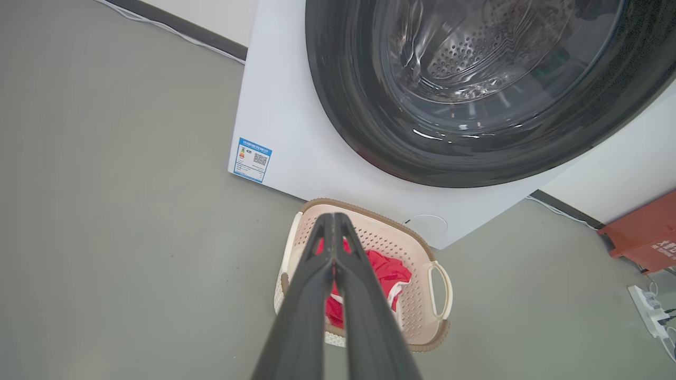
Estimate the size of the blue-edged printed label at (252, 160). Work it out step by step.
Physical span ≈ 7.3 cm
Edge pixels: (236, 155), (266, 165)
Span in the image = sqrt((266 - 236)^2 + (165 - 155)^2) = 32 px
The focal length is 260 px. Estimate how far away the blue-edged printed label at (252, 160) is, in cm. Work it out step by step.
Depth = focal length * physical span / span in the image = 260 * 7.3 / 32 = 59.3 cm
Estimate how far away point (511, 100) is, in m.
0.448
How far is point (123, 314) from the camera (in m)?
0.394
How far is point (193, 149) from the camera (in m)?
0.638
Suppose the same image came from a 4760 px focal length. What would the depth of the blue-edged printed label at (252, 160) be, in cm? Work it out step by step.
Depth = focal length * physical span / span in the image = 4760 * 7.3 / 32 = 1085.9 cm
